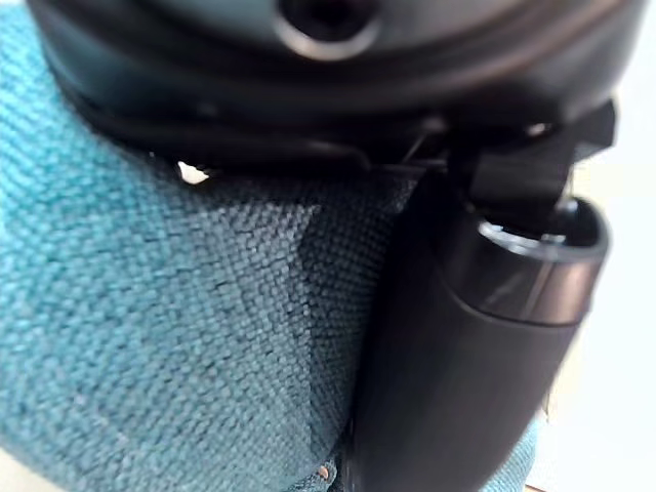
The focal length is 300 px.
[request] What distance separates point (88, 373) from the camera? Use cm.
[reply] 5.3 cm
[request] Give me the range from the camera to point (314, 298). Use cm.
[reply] 6.7 cm
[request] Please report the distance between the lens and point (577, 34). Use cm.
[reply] 3.9 cm
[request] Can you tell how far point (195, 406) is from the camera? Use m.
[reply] 0.060 m
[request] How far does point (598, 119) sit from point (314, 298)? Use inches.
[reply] 2.4 in
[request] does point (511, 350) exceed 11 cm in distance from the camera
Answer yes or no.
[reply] no
